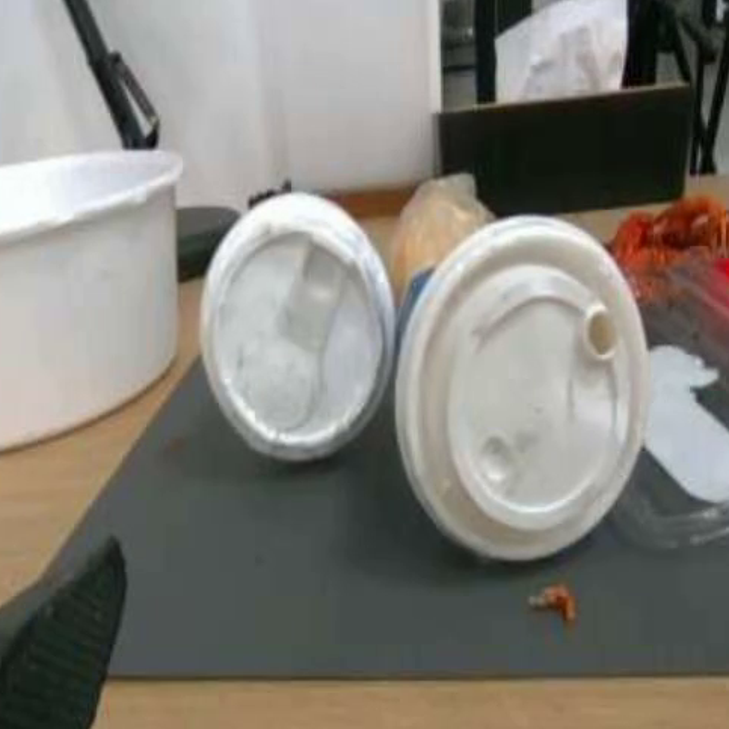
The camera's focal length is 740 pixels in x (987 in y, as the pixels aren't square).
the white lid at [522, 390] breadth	8.4 cm
